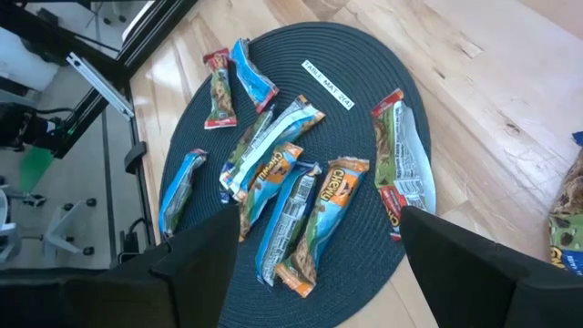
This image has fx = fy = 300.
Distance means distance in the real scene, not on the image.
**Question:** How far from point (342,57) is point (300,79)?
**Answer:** 5.6 centimeters

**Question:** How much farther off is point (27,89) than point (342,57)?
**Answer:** 317.2 centimeters

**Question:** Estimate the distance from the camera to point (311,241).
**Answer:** 25.4 centimeters

